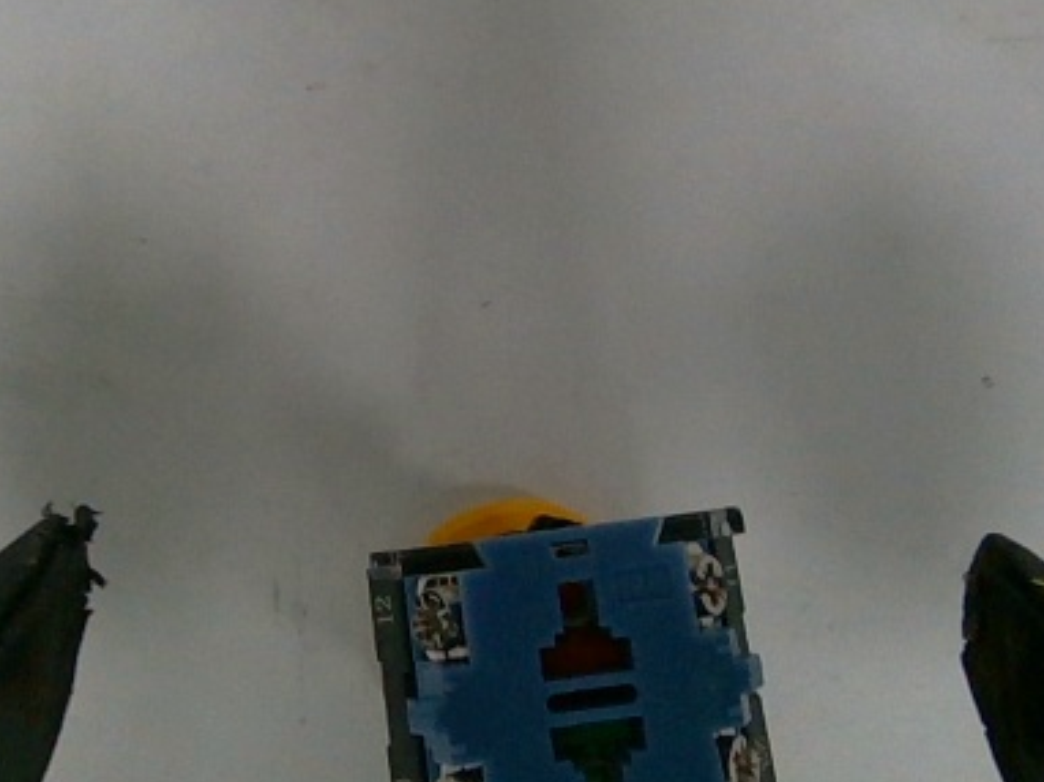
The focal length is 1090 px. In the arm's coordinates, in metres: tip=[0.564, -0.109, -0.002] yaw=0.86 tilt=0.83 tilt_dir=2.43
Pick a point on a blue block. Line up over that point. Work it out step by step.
Blue block: at (578, 704)
Spot straight below the gripper: (509, 522)
Offset right in the image ≈ 0.007 m
Offset up in the image ≈ -0.015 m
Image right, in the arm's axes = (cos(yaw), sin(yaw)) = (cos(0.86), sin(0.86)) = (0.652, 0.758)
Image up, in the arm's axes = (-sin(yaw), cos(yaw)) = (-0.758, 0.652)
Move = offset right × image right + offset up × image up = 0.007 × (0.652, 0.758) + (-0.015) × (-0.758, 0.652) = (0.016, -0.004) m
New position = tip + move = (0.564, -0.109) + (0.016, -0.004) = (0.580, -0.113) m
Length of the move = √(0.016² + (-0.004)²) = 0.016 m
Lined up before the move (within 0.02 m)? 0.016 < 0.02, so yes
